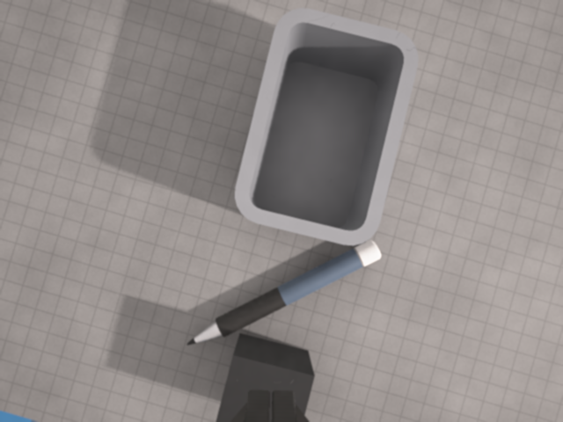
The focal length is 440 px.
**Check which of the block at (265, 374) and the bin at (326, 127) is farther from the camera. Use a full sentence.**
Comparing how far the block at (265, 374) and the bin at (326, 127) are from the camera, the farther is the bin.

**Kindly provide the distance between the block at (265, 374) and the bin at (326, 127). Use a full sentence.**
In the real scene, the block at (265, 374) and the bin at (326, 127) are separated by 14.2cm, point to point.

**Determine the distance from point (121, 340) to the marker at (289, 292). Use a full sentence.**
The marker at (289, 292) lies at a distance from point (121, 340) of about 10.4cm.

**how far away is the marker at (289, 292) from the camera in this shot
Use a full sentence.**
From where the picture was taken, the marker at (289, 292) is about 24.7cm away.

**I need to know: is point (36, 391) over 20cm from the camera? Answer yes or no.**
Yes.

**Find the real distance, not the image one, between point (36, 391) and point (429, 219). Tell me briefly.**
Measured in 3D, the distance from point (36, 391) to point (429, 219) is 25.4cm.

